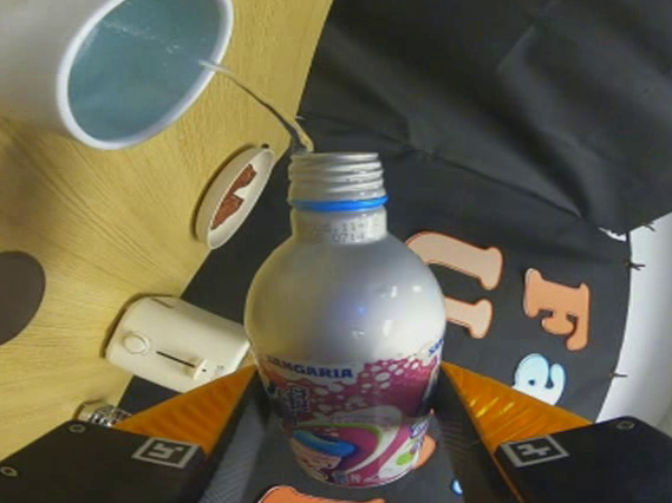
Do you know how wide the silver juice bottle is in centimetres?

6.2

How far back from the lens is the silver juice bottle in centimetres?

10.3

